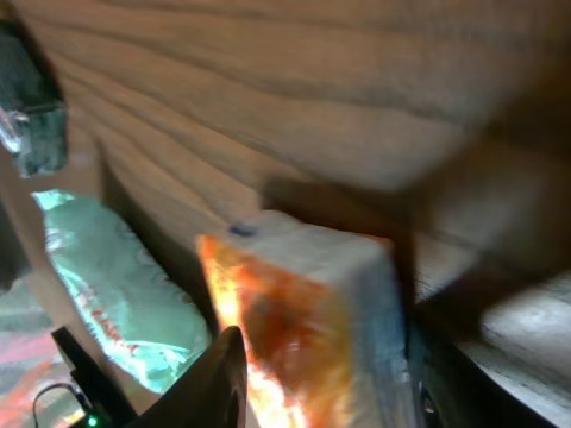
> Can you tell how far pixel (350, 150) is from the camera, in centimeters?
About 8.9 cm.
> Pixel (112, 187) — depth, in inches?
Roughly 8.4 in from the viewpoint.
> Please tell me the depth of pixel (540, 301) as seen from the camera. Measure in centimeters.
Estimated at 7.0 cm.
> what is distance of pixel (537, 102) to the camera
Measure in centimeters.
It's roughly 5.8 cm from the lens.
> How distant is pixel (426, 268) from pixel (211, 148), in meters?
Around 0.080 m.
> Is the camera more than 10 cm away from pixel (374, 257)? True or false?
False.
